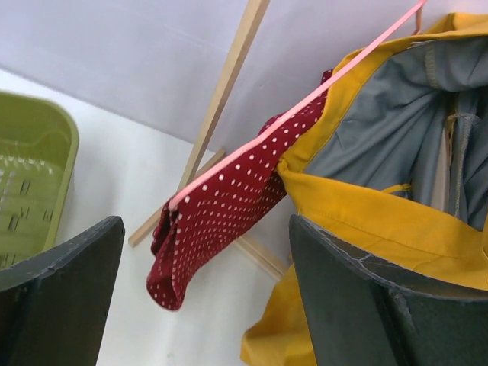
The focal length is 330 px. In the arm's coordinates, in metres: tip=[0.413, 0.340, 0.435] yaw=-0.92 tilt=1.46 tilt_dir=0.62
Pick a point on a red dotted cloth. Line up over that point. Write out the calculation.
Red dotted cloth: pixel (229, 203)
Where the gripper would land: (139, 341)
Error right in the image ~ 0.045 m
Error up in the image ~ 0.069 m
Image right, in the arm's axes = (cos(yaw), sin(yaw)) = (cos(-0.92), sin(-0.92)) = (0.606, -0.796)
Image up, in the arm's axes = (-sin(yaw), cos(yaw)) = (0.796, 0.606)
Move = error right * image right + error up * image up = 0.045 * (0.606, -0.796) + 0.069 * (0.796, 0.606) = (0.082, 0.006) m
Goal = tip + move = (0.413, 0.340) + (0.082, 0.006) = (0.495, 0.346) m
Distance to move = sqrt(0.082**2 + 0.006**2) = 0.082 m
Lined up already (within 0.02 m)? 0.082 >= 0.02, so no
